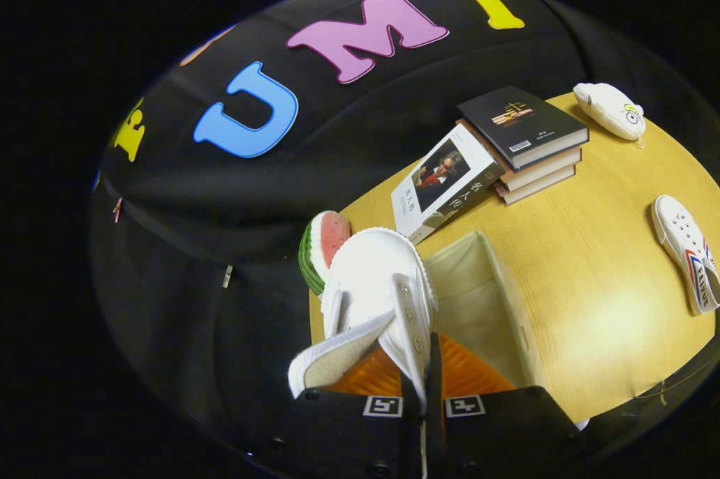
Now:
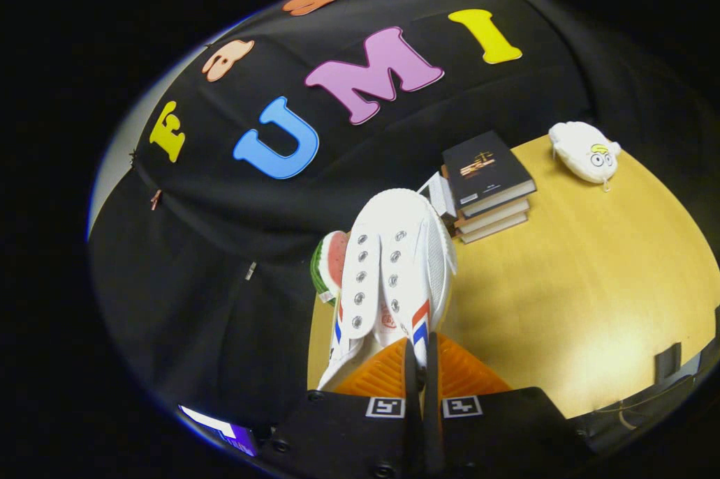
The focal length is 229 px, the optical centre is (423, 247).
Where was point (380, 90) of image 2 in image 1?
[377, 46]
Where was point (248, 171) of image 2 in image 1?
[211, 154]
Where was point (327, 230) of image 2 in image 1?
[313, 212]
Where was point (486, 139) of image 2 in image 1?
[508, 92]
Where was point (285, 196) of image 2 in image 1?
[259, 178]
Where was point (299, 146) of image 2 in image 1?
[273, 113]
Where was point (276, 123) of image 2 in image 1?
[247, 91]
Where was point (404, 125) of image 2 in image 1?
[404, 82]
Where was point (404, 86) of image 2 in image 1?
[405, 43]
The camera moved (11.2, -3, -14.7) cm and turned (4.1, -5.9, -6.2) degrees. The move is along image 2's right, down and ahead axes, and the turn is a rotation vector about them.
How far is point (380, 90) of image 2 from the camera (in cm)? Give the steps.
In image 1: (377, 46)
Lens distortion: too large to triangulate
Depth ~ 53.8 cm
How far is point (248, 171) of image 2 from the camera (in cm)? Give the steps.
In image 1: (211, 154)
Lens distortion: too large to triangulate
Depth ~ 65.1 cm
